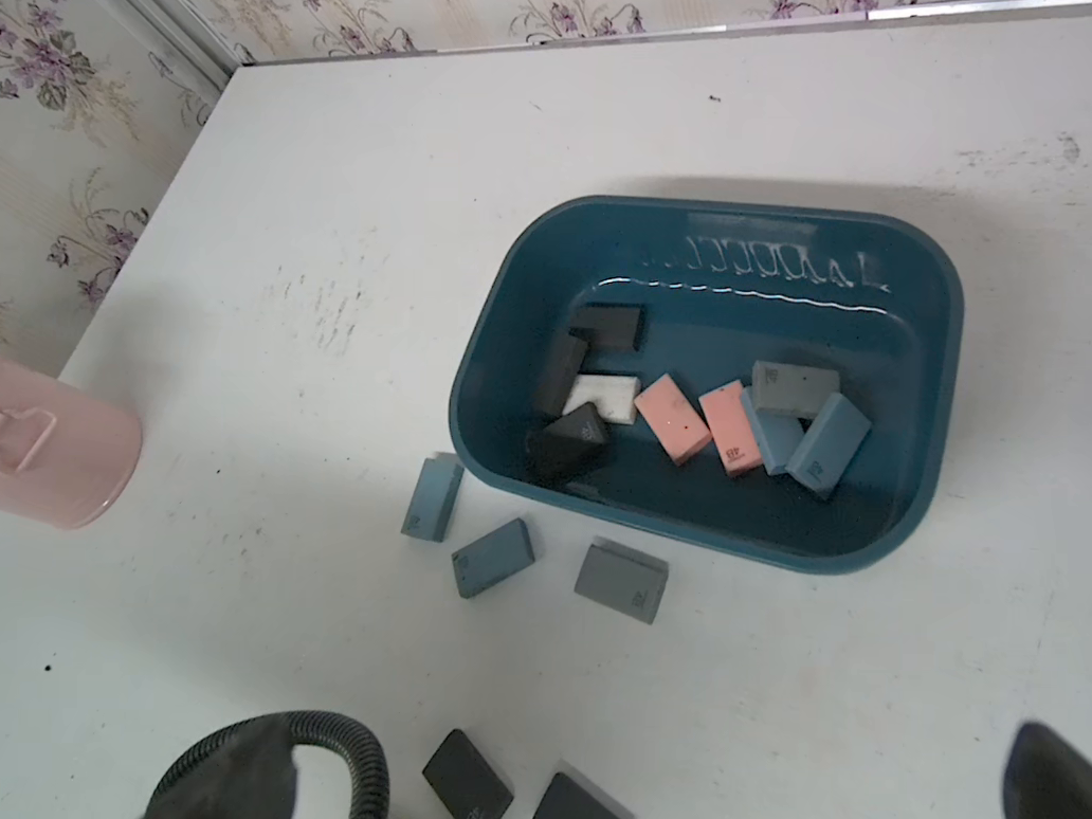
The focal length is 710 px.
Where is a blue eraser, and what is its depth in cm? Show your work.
Position in the image: (821, 456)
Edge pixels: (804, 484), (853, 405)
Span in the image = sqrt((853 - 804)^2 + (484 - 405)^2) = 93 px
Physical span ≈ 4.4 cm
Depth = focal length * physical span / span in the image = 710 * 4.4 / 93 = 33.6 cm
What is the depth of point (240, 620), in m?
0.45
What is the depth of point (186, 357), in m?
0.57
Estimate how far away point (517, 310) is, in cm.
41.5
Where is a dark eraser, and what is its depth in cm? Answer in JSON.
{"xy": [469, 787], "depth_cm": 34.9}
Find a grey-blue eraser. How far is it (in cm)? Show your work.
Position in the image: (496, 553)
Edge pixels: (455, 578), (529, 538)
Span in the image = sqrt((529 - 455)^2 + (578 - 538)^2) = 84 px
Physical span ≈ 4.7 cm
Depth = focal length * physical span / span in the image = 710 * 4.7 / 84 = 39.7 cm
